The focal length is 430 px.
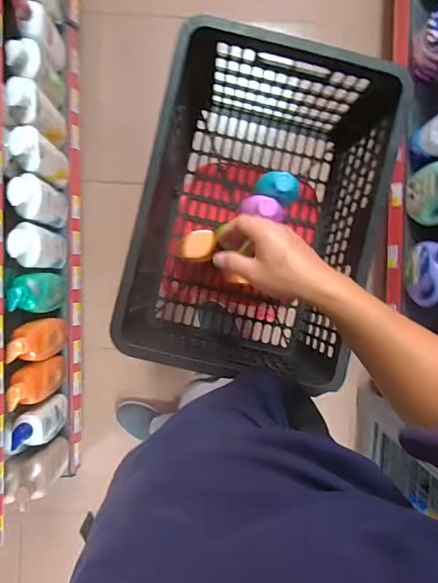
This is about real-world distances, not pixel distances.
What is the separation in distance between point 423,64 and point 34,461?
4.646 ft

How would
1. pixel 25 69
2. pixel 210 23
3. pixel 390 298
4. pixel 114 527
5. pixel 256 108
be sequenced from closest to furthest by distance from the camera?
pixel 114 527 → pixel 210 23 → pixel 256 108 → pixel 25 69 → pixel 390 298

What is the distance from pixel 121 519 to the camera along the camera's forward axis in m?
0.387

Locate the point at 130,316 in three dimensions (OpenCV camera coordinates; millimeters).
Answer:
(-176, 51, 864)

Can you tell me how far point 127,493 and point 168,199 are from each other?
606 mm

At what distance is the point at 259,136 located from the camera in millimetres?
890

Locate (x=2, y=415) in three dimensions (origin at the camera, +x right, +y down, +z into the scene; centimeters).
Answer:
(-43.5, 24.8, 86.7)

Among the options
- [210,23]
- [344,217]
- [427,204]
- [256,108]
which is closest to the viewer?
[210,23]

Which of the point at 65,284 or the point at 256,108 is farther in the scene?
the point at 65,284

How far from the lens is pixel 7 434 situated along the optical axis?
994mm

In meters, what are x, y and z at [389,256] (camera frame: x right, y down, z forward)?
(0.498, -0.103, 1.273)

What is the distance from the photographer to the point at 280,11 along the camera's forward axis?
164.4cm

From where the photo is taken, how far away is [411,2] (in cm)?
122.2

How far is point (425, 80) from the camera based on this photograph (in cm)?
116.9

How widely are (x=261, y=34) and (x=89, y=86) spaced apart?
3.033 ft

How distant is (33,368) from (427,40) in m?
1.280

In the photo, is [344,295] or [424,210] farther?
[424,210]

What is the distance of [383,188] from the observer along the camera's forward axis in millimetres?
644

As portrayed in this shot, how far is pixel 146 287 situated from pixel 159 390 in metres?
0.674

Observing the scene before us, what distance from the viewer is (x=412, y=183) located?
1191 mm

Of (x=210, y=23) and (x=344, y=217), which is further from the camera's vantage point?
(x=344, y=217)

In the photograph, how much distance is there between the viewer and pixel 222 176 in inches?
35.22

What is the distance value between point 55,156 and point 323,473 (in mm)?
949
